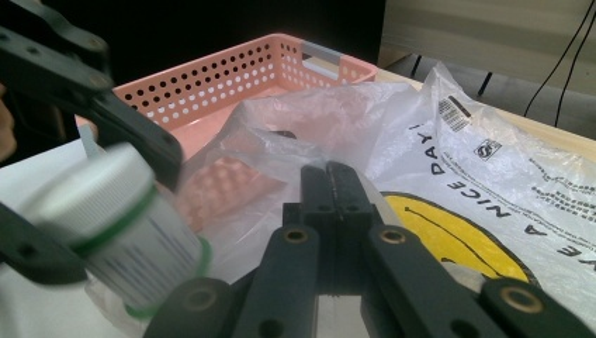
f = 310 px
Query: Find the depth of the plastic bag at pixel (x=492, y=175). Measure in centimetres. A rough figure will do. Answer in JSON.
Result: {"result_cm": 29}
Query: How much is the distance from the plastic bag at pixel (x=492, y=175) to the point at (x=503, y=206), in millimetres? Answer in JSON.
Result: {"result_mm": 35}
